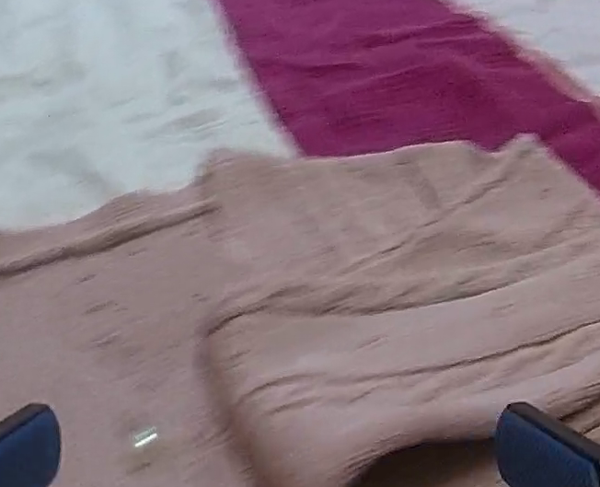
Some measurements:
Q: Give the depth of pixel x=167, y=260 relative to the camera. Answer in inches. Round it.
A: Maybe 12 inches.
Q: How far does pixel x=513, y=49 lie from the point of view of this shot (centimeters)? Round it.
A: Approximately 44 centimeters.
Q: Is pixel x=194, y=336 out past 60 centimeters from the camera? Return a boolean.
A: False
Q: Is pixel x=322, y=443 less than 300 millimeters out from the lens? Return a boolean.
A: True
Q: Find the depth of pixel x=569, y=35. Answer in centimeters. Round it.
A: About 46 centimeters.
